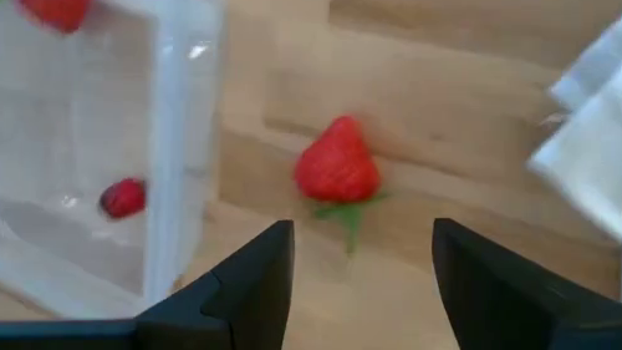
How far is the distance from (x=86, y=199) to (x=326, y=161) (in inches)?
6.00

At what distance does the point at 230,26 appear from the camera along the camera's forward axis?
170mm

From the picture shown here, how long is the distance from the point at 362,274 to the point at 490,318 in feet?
0.370

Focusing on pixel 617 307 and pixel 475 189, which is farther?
pixel 475 189

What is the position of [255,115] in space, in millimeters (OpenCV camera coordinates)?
(-24, -26, 178)

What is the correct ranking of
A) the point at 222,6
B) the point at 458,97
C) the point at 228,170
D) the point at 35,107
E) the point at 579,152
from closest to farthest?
1. the point at 579,152
2. the point at 458,97
3. the point at 222,6
4. the point at 228,170
5. the point at 35,107

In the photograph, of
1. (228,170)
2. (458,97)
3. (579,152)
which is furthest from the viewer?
(228,170)

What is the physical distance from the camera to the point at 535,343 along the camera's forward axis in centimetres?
6.0

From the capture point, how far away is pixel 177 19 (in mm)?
178

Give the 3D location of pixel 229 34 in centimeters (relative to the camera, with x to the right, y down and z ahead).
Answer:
(-3.4, -6.0, 17.1)

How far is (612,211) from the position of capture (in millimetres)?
118

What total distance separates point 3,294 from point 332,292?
248mm

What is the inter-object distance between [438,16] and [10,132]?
24.1 cm

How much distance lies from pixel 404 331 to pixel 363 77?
11.6cm

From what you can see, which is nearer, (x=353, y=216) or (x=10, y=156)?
(x=353, y=216)

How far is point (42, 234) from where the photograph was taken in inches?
10.01

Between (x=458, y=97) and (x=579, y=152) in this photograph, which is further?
(x=458, y=97)

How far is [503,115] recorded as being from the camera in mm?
144

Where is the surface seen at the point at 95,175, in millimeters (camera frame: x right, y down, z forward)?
(-117, 0, 223)

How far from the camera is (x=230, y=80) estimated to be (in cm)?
17.8

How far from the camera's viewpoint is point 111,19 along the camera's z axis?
19.0 centimetres

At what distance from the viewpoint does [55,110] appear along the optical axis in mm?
219
